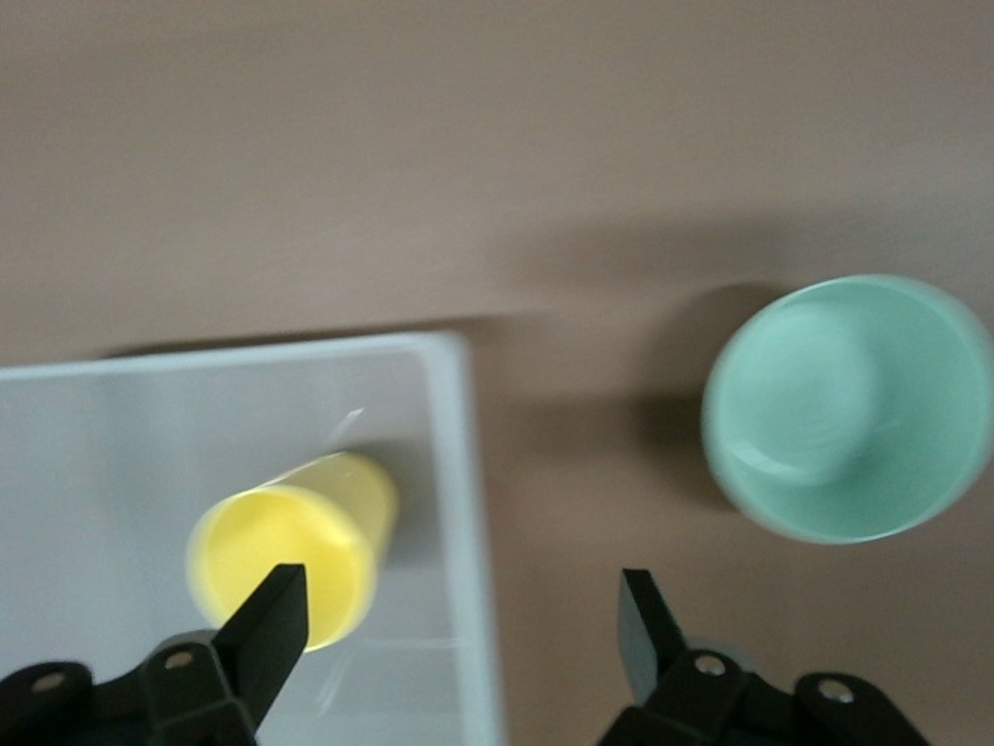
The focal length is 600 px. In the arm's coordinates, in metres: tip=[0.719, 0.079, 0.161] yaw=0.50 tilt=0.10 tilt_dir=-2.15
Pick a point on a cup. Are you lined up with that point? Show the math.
Cup: pixel (847, 420)
Where the gripper would land: (511, 452)
Error right in the image ≈ 0.174 m
Error up in the image ≈ 0.018 m
Image right, in the arm's axes = (cos(yaw), sin(yaw)) = (cos(0.50), sin(0.50)) = (0.878, 0.479)
Image up, in the arm's axes = (-sin(yaw), cos(yaw)) = (-0.479, 0.878)
Move = error right × image right + error up × image up = 0.174 × (0.878, 0.479) + 0.018 × (-0.479, 0.878) = (0.144, 0.099) m
Target = tip + move = (0.719, 0.079) + (0.144, 0.099) = (0.863, 0.178) m
Length of the move = √(0.144² + 0.099²) = 0.175 m
Lined up (within 0.02 m)? 0.175 ≥ 0.02, so no
